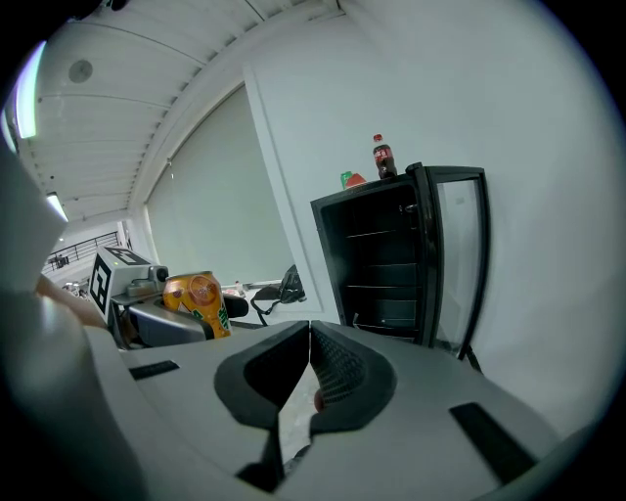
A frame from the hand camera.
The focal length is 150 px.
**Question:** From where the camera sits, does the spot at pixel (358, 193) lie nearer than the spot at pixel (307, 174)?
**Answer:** Yes

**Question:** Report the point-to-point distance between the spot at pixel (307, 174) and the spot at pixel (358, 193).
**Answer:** ~0.545 metres

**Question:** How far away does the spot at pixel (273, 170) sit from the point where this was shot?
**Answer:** ~0.942 metres

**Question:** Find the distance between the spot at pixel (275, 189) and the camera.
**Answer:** ~0.977 metres

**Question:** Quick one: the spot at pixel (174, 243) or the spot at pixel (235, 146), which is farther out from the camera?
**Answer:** The spot at pixel (174, 243)

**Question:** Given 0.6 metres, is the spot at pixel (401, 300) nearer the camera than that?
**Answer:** No

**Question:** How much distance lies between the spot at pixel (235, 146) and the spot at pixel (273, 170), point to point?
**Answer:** ~0.621 metres

